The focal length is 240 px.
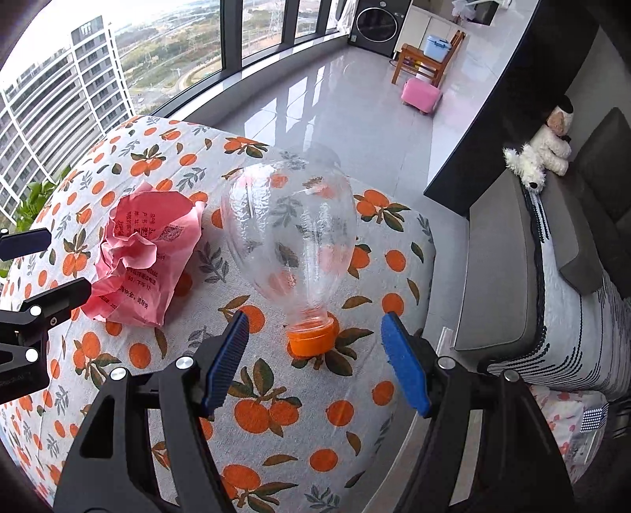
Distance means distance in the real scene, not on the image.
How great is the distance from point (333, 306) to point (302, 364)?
0.165 feet

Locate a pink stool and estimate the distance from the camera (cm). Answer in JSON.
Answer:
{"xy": [419, 95], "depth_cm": 148.7}

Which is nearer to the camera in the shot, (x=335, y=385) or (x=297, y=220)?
(x=297, y=220)

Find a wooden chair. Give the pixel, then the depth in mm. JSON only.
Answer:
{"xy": [430, 62], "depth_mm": 1477}

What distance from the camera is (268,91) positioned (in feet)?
4.828

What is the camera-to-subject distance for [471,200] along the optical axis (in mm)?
1039

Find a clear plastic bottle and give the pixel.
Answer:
(295,233)

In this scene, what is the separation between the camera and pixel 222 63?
3.749ft

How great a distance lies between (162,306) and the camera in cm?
15.2

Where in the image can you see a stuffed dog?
(543, 153)

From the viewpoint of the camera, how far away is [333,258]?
13.9 centimetres

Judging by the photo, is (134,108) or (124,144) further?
(134,108)

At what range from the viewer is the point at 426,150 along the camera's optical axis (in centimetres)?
137.7

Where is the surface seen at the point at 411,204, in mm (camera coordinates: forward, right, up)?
(1127, 478, 246)

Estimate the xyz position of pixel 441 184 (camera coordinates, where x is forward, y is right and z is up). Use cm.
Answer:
(107.2, 63.2, 34.9)

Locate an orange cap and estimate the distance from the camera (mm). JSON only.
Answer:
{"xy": [314, 338], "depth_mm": 145}

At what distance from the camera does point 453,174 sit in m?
0.985

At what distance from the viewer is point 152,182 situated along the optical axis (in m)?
0.214

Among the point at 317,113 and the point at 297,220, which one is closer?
the point at 297,220

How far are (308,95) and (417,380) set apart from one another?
1873 mm

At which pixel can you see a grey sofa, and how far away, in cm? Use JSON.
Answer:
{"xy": [501, 270], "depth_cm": 65.9}

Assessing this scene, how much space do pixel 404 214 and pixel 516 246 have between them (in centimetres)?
69.4

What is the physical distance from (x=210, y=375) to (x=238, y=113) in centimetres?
162.6
